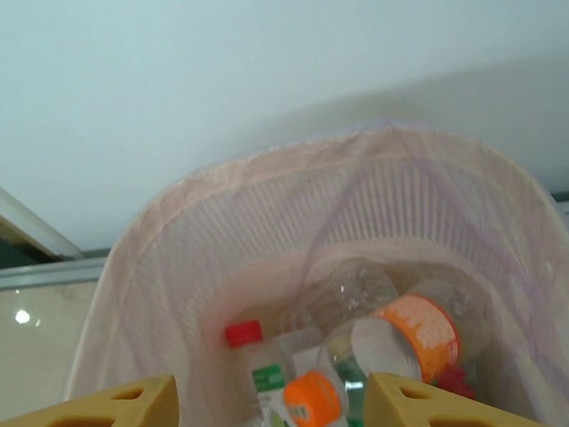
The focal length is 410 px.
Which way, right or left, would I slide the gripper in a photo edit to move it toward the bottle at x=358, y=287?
right
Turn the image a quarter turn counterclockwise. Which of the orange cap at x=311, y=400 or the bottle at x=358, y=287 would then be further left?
the bottle
